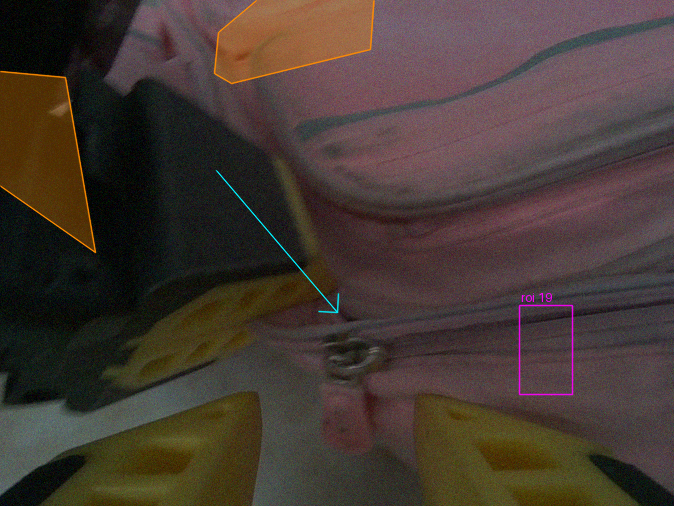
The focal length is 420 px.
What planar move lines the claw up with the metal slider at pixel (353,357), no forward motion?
right: 0.004 metres; up: 0.003 metres
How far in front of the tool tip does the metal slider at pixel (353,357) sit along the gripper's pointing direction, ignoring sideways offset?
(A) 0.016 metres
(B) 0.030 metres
A
